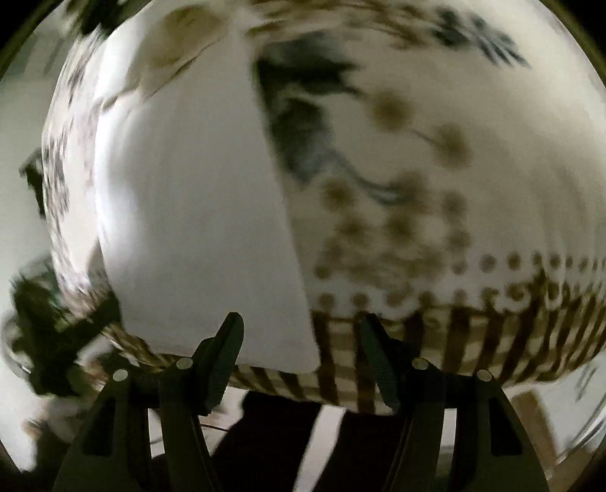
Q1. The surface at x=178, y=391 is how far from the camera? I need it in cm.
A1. It's about 6.4 centimeters away.

